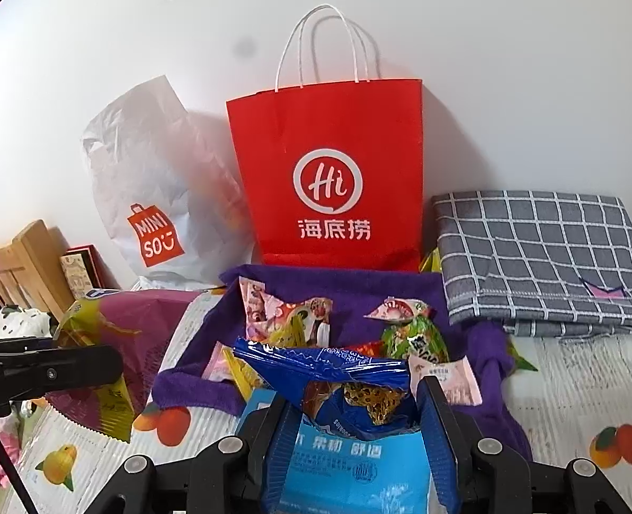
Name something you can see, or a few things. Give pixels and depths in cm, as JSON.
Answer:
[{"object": "red paper bag", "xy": [333, 178], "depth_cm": 38.0}, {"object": "purple towel", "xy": [354, 287], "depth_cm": 42.6}, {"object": "blue box", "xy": [354, 480], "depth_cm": 17.8}, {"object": "folded grey checked cloth", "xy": [540, 258], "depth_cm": 35.9}, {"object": "white plastic bag", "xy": [153, 194], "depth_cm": 40.0}, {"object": "crumpled blue snack packet", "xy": [338, 380], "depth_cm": 9.1}]

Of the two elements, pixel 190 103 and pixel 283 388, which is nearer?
pixel 283 388

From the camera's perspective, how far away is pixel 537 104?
0.353 metres

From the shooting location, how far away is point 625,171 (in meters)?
0.343

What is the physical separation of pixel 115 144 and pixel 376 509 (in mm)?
469

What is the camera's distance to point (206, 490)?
0.056 metres

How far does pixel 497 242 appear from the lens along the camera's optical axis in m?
0.391

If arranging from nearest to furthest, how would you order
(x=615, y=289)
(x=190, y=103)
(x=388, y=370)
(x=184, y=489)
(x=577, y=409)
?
(x=184, y=489), (x=388, y=370), (x=577, y=409), (x=615, y=289), (x=190, y=103)

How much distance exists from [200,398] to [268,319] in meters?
0.114

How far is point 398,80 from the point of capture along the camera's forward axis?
30.7cm

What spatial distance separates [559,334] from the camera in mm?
303

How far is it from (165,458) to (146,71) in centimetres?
57.5

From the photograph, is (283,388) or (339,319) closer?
(283,388)

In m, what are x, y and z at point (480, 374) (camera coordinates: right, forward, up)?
(0.160, 0.274, -0.112)

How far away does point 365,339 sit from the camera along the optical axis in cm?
36.1

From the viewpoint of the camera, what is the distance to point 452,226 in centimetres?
41.7

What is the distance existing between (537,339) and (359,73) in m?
0.417

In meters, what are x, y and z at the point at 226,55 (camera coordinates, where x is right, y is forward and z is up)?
(-0.145, 0.419, 0.309)
